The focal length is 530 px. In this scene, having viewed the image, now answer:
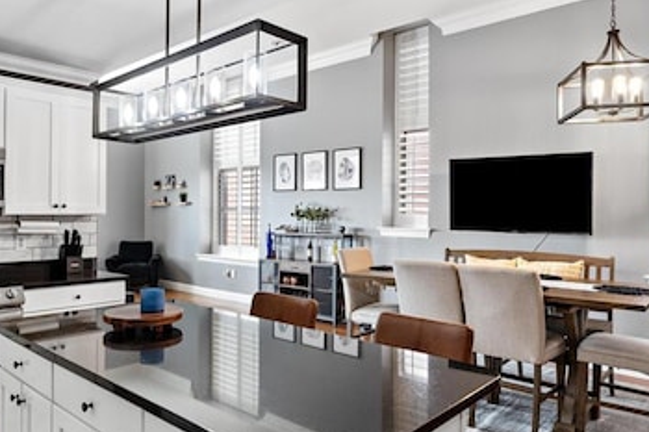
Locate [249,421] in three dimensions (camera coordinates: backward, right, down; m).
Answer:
(-1.19, -0.18, 0.47)

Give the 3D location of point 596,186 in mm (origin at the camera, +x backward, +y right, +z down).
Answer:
(-4715, 2288, -254)

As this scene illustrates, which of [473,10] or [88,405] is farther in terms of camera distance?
[473,10]

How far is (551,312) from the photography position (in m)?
3.55

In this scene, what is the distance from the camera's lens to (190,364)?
1646 millimetres

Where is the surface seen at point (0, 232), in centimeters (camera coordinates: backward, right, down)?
(-361, -235, 12)

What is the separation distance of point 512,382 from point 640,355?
3.44ft

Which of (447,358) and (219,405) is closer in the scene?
(219,405)

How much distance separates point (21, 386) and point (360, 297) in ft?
10.1

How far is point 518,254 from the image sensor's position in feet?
16.3

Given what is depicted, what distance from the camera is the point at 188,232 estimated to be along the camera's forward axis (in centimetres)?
827

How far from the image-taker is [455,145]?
5.49 meters

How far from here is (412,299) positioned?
11.7 feet

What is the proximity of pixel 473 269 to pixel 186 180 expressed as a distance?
5.98 m

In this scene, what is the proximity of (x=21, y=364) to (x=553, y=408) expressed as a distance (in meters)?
3.41

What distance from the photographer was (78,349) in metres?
1.77

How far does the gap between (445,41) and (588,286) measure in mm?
3019

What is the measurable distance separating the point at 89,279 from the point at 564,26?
4.51 m

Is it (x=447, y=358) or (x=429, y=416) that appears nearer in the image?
(x=429, y=416)

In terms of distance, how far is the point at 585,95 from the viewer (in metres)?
3.46

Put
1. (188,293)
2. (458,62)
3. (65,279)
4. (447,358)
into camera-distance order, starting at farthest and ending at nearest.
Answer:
1. (188,293)
2. (458,62)
3. (65,279)
4. (447,358)

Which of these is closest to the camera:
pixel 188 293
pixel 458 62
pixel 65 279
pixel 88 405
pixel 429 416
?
pixel 429 416

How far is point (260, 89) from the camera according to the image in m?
1.89
